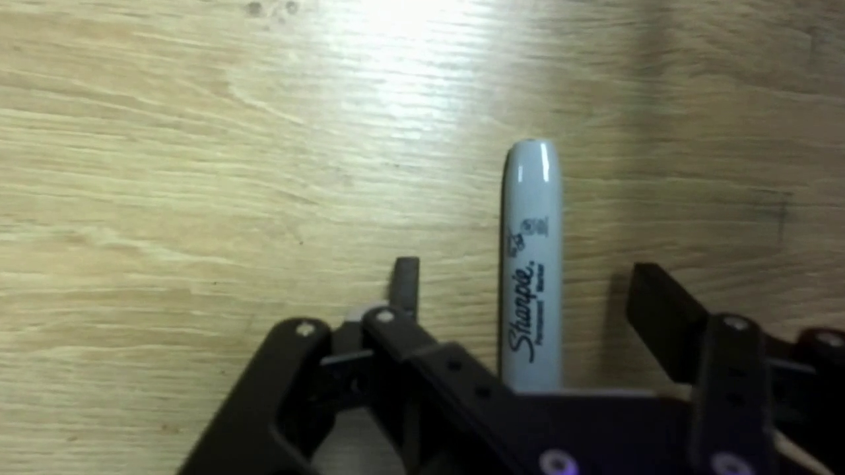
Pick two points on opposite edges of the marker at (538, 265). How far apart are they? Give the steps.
True size ~ 2.0 cm
Endpoints: (501, 265), (561, 266)
Size in the image = sqrt((561 - 501)**2 + (266 - 265)**2) = 60 px
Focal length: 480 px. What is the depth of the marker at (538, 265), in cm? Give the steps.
Depth = focal length * true size / size in the image = 480 * 2.0 / 60 = 16.0 cm
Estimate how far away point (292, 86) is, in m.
0.161
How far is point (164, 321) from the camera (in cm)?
16.3
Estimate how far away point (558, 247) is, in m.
0.157
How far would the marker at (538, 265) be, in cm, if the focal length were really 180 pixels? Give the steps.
Depth = focal length * true size / size in the image = 180 * 2.0 / 60 = 6.0 cm
